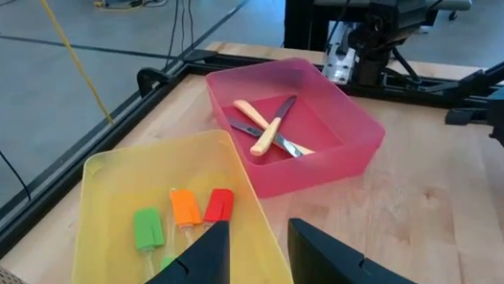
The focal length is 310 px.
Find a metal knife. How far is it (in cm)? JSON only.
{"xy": [283, 143], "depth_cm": 48.3}
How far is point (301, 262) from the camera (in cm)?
8.9
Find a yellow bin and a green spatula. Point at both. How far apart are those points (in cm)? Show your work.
Yellow bin: pixel (131, 174), depth ≈ 42.3 cm
Green spatula: pixel (146, 220), depth ≈ 38.8 cm
Gap across the image ≈ 6.4 cm
Depth gap = 42.3 − 38.8 = 3.5 cm
Total distance = √(gap across the image² + depth gap²) = √(6.4² + 3.5²) = 7.3 cm
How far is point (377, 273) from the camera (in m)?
0.066
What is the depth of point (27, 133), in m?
2.201
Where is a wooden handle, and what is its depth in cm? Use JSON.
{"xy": [259, 149], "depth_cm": 45.5}
